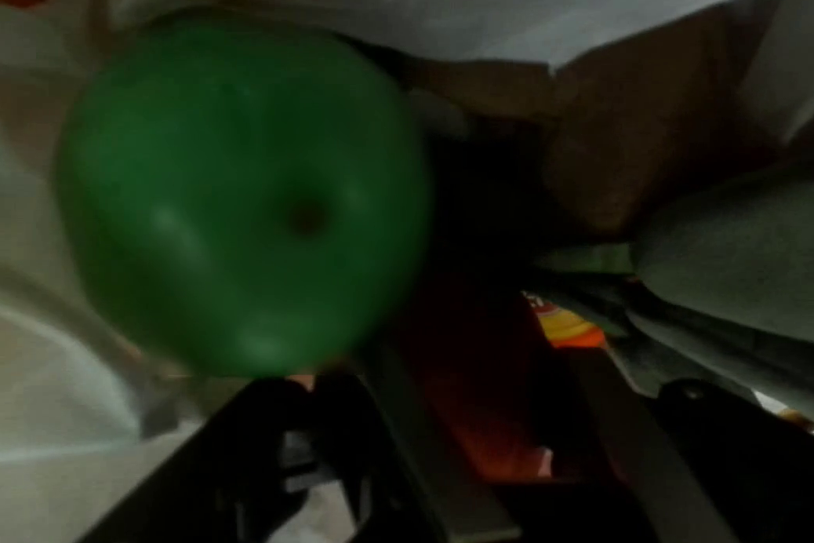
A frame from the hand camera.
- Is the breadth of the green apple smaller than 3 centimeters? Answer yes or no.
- No
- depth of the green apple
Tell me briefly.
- The green apple has a depth from the camera of 10.4 centimeters.
